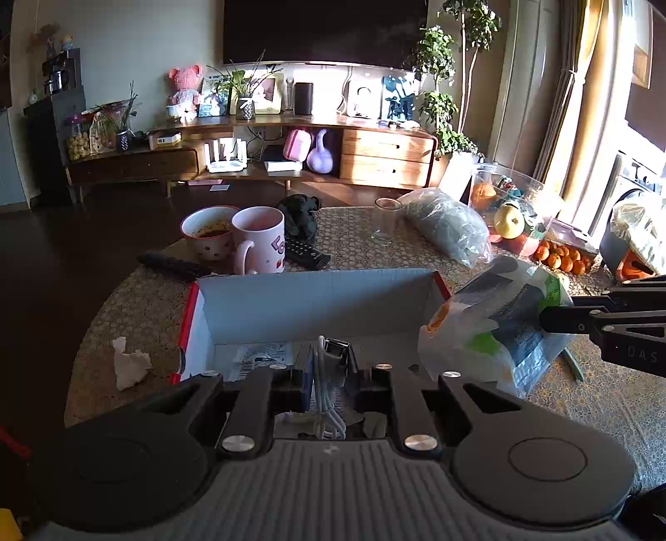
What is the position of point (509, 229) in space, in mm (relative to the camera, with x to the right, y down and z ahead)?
(367, -99, 560)

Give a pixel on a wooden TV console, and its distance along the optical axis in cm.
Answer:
(387,156), 163.4 cm

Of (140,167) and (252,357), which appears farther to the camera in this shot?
(140,167)

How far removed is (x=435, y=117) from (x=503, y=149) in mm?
453

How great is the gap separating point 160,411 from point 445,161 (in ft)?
6.034

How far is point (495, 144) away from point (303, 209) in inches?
62.01

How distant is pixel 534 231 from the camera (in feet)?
1.876

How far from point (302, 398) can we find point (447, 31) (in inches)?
77.90

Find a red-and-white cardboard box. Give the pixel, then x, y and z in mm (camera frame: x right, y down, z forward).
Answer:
(316, 304), at (-16, 32, 367)

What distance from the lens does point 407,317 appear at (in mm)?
403

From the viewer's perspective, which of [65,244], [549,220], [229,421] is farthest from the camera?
[65,244]

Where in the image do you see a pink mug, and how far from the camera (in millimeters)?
[260, 239], 447 millimeters

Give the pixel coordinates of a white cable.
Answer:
(327, 395)

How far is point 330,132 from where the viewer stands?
1629mm

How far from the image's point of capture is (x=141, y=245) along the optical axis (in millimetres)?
1446

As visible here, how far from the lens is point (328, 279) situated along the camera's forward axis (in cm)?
34.8

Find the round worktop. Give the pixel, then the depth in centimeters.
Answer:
[366, 246], 59.6 centimeters

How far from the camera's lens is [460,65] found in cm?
137.3

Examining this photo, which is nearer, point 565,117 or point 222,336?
point 222,336

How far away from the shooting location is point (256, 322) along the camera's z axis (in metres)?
0.369

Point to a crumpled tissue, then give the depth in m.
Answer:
[129, 362], 0.317 m

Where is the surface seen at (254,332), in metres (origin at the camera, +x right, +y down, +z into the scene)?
(-0.094, 0.068, 0.379)

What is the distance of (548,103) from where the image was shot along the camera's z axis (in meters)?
1.191
